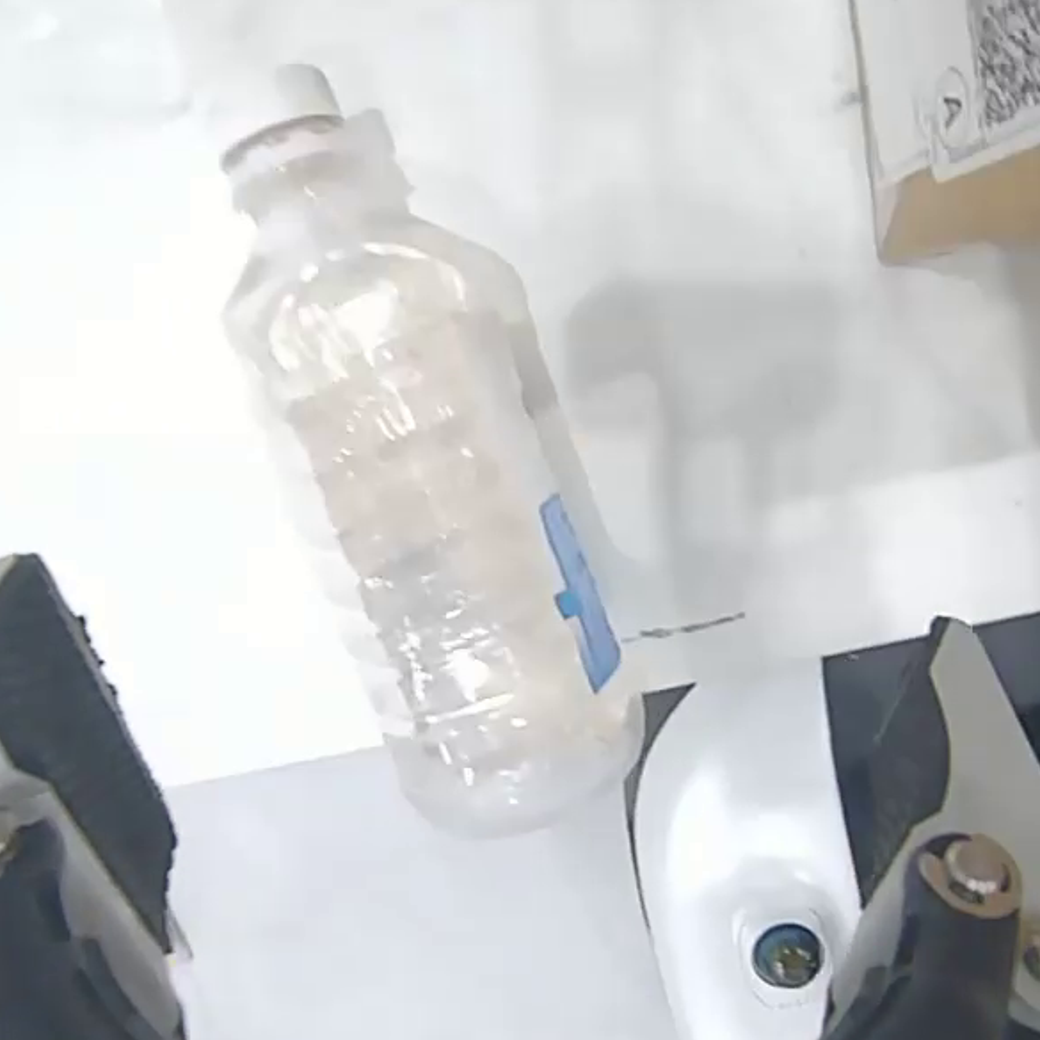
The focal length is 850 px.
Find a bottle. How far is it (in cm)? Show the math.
Pixel: (384, 338)
Edges: (282, 68), (566, 806)
Size in pixels = √((566 - 282)² + (806 - 68)²) = 791 px
Physical size ≈ 17.7 cm
Distance = focal length × physical size / size in pixels = 850 × 17.7 / 791 = 19.0 cm
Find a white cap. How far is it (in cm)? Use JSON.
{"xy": [297, 89], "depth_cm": 17.9}
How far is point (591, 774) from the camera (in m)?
0.203
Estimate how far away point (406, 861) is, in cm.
101.6
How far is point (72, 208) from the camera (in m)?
0.225
